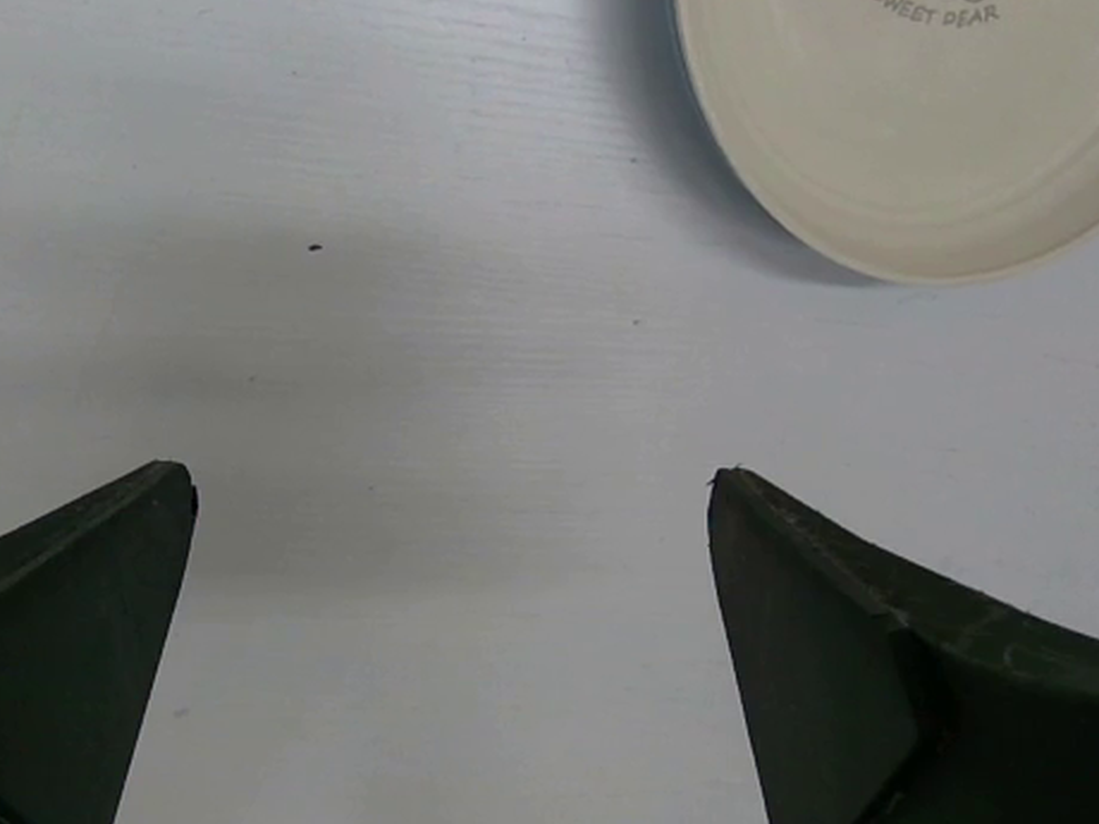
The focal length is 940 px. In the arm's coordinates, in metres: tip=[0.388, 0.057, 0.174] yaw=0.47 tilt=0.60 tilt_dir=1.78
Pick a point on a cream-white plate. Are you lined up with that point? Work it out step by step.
Cream-white plate: at (966, 17)
Where the gripper would land if it went straight down: (378, 284)
Offset right in the image: about 0.181 m
Offset up in the image: about 0.081 m
Image right, in the arm's axes = (cos(yaw), sin(yaw)) = (cos(0.47), sin(0.47)) = (0.892, 0.453)
Image up, in the arm's axes = (-sin(yaw), cos(yaw)) = (-0.453, 0.892)
Move = offset right * image right + offset up * image up = 0.181 * (0.892, 0.453) + 0.081 * (-0.453, 0.892) = (0.125, 0.154) m
Goal = tip + move = (0.388, 0.057) + (0.125, 0.154) = (0.513, 0.211) m
Length of the move = sqrt(0.125^2 + 0.154^2) = 0.198 m
Lined up (within 0.02 m)? 0.198 >= 0.02, so no
